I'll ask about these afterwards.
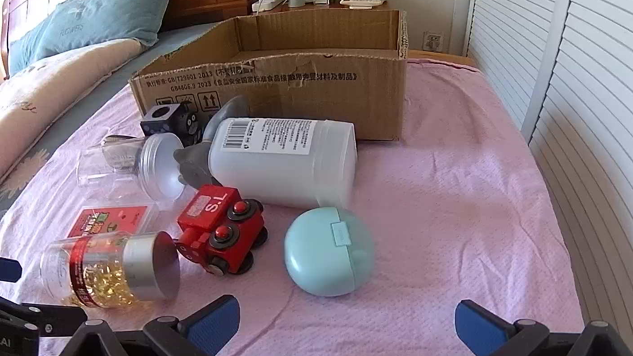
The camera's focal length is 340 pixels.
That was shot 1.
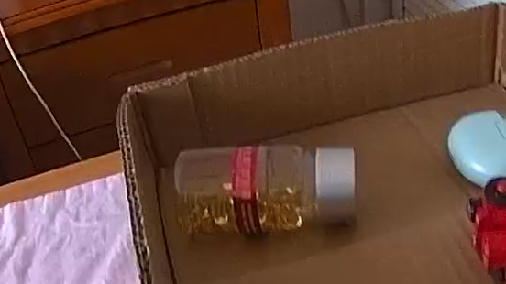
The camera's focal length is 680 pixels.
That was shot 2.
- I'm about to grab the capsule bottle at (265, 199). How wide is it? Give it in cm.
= 4.5
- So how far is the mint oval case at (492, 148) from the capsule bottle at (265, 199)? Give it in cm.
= 12.7
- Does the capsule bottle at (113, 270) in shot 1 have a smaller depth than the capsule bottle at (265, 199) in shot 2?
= yes
